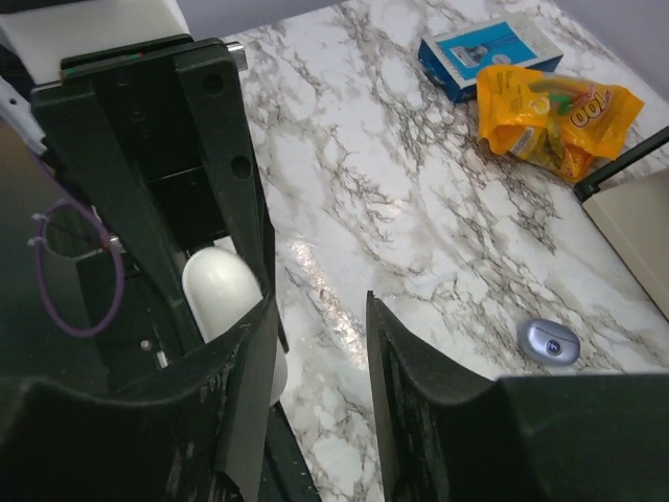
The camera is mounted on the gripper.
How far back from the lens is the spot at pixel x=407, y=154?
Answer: 57.2 cm
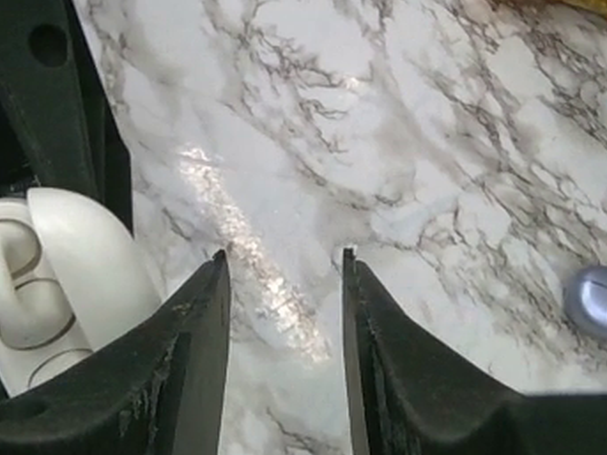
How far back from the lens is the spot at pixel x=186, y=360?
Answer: 9.7 cm
